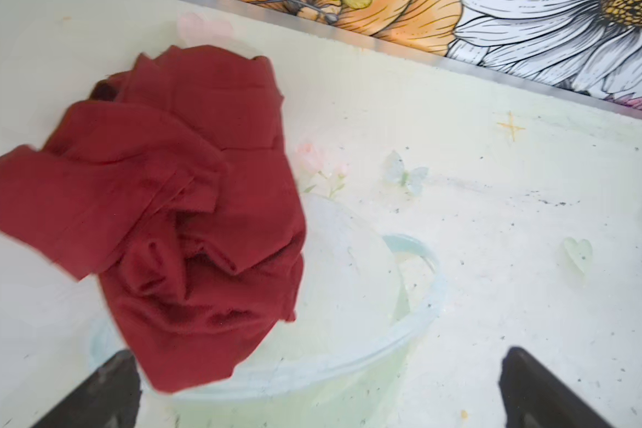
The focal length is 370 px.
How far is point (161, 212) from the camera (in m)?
0.21
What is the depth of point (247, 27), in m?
0.37
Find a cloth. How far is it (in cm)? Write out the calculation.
Pixel: (173, 210)
Edges: (86, 99), (284, 322)
Size in the image = √((284 - 86)² + (322 - 99)²) = 298 px
Physical size ≈ 16.8 cm
Distance = focal length · physical size / size in the image = 370 · 16.8 / 298 = 20.9 cm
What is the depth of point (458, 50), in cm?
43.1
